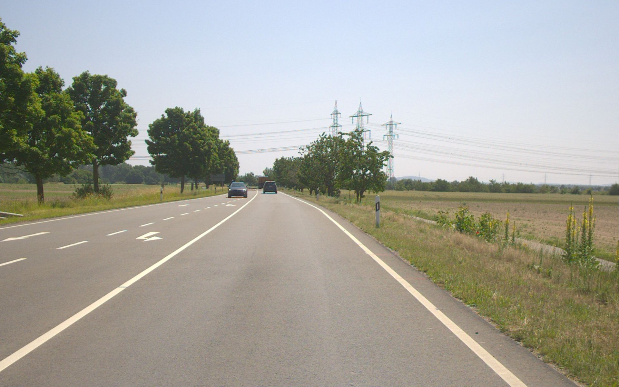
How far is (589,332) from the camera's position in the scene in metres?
10.7

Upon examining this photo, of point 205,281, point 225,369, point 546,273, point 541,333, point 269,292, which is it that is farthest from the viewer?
point 546,273

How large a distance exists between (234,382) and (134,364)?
111cm

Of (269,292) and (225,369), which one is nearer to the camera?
(225,369)

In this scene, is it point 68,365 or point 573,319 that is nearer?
point 68,365

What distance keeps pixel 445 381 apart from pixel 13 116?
3588cm

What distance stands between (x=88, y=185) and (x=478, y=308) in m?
61.3

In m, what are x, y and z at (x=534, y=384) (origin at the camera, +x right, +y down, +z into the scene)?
(1.70, 1.45, 8.27)

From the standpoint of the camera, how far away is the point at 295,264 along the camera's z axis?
64.4 ft

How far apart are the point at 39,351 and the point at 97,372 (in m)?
1.30

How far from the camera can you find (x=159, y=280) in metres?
16.4

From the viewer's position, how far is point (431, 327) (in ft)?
37.0

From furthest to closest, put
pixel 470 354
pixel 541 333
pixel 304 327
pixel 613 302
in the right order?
pixel 613 302 → pixel 304 327 → pixel 541 333 → pixel 470 354

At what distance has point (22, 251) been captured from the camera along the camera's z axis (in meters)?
23.2

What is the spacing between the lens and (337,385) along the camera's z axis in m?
8.16

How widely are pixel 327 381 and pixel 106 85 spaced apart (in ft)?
214

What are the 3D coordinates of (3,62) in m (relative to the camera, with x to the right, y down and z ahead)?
(-11.34, -4.72, 41.16)

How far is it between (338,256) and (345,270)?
3087 millimetres

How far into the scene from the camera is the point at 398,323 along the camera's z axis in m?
11.6

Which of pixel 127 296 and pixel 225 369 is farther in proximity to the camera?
pixel 127 296

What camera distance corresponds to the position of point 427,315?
1237 centimetres

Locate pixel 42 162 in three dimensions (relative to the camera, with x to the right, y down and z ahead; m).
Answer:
(-13.08, -1.34, 54.48)

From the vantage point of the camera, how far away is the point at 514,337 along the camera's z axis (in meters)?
10.7
